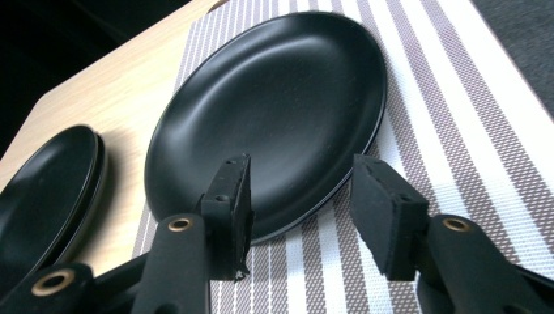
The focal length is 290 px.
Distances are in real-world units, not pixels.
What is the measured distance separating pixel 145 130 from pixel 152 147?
9.5cm

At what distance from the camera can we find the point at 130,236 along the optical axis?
0.860ft

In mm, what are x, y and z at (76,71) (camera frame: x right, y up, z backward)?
(-1102, 470, -1552)

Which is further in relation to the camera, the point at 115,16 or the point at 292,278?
the point at 115,16

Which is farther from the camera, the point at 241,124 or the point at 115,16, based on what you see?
the point at 115,16

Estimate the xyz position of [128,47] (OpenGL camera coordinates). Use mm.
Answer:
(-278, 205, -531)

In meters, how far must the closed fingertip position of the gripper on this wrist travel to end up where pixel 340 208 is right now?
0.073

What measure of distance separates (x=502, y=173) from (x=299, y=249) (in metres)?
0.115

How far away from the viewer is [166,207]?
0.716 feet

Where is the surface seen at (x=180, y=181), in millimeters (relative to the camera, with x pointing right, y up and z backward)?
(-82, -21, -245)

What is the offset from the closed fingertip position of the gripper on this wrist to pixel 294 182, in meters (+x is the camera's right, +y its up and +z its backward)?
(0.004, -0.011, -0.086)

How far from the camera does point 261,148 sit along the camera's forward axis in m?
0.231

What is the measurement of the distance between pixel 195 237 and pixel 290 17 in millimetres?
244

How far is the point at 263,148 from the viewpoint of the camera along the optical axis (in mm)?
231

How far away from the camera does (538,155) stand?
0.453ft

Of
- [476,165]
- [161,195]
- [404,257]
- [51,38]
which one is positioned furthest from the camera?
[51,38]

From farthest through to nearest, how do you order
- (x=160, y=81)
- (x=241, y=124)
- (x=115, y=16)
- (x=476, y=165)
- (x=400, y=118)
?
1. (x=115, y=16)
2. (x=160, y=81)
3. (x=241, y=124)
4. (x=400, y=118)
5. (x=476, y=165)

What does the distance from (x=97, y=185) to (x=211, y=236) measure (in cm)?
26.6

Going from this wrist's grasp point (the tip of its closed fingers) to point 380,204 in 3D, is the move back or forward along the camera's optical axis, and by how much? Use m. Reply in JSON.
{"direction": "back", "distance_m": 0.034}

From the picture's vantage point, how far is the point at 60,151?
1.228ft

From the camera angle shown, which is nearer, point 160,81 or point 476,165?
point 476,165

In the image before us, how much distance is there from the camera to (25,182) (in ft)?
1.234

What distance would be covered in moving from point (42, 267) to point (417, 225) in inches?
12.35

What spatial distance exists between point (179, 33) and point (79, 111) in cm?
23.3

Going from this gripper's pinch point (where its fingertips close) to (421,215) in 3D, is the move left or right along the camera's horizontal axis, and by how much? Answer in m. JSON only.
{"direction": "right", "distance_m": 0.027}

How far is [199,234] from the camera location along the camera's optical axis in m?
0.065

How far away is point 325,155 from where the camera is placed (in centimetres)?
19.4
